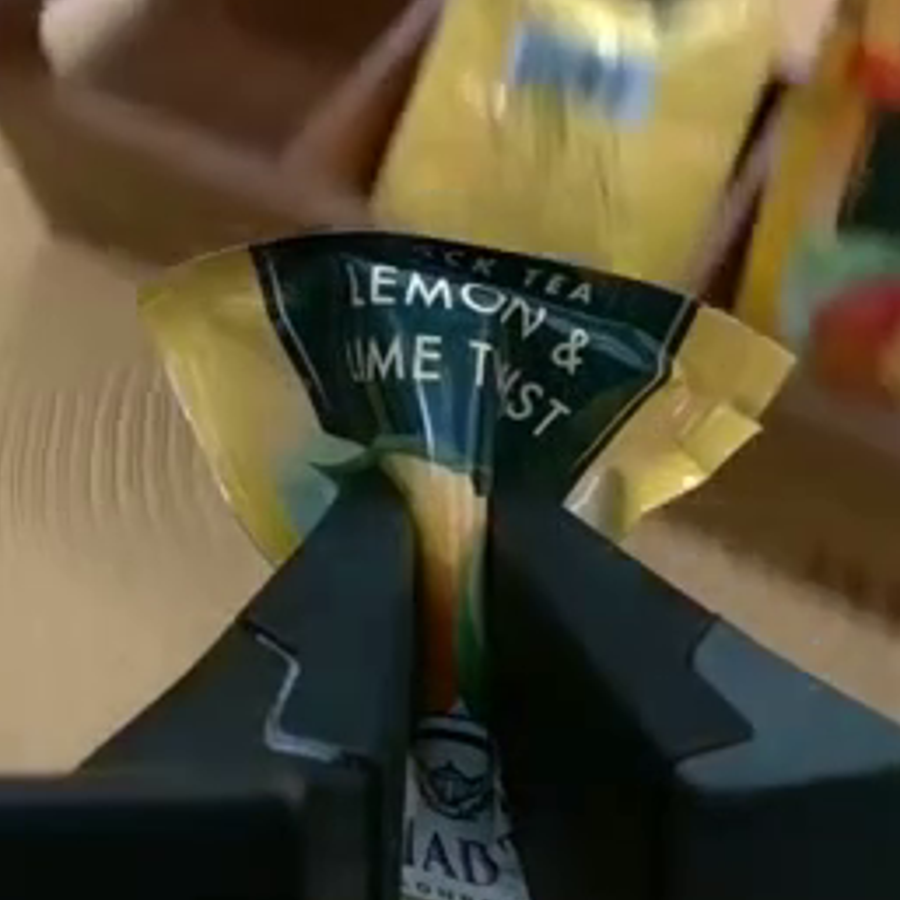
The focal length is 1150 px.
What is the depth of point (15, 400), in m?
0.257
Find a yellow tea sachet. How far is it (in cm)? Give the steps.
Position in the image: (565, 141)
Edges: (426, 57), (748, 126)
Size in pixels = √((748 - 426)² + (126 - 57)²) = 329 px
Real size ≈ 5.8 cm
Distance from the camera = focal length × real size / size in pixels = 1150 × 5.8 / 329 = 20.3 cm
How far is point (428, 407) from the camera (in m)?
0.103
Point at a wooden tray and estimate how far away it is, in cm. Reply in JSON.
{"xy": [138, 169], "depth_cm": 23.8}
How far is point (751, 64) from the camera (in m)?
0.190
